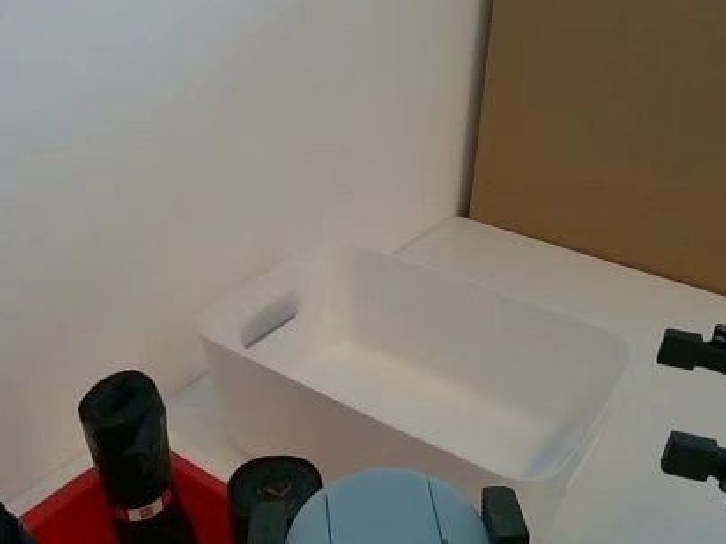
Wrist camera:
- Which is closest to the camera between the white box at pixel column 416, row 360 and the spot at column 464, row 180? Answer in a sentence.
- It's the white box at pixel column 416, row 360.
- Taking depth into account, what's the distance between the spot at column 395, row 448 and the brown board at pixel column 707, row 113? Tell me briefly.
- Straight line: 54.8 cm.
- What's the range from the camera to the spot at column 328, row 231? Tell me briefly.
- Estimated at 75.6 cm.
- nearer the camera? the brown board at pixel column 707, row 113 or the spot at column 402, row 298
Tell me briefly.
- The spot at column 402, row 298.
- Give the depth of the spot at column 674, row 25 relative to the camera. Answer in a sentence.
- Its depth is about 74.2 cm.
